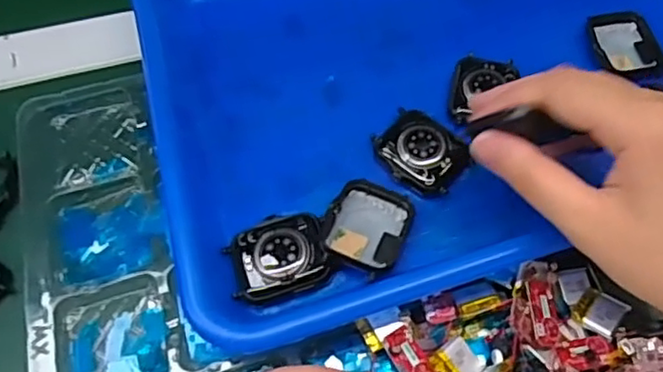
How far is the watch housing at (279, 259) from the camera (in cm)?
28.3
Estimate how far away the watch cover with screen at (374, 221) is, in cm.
29.3
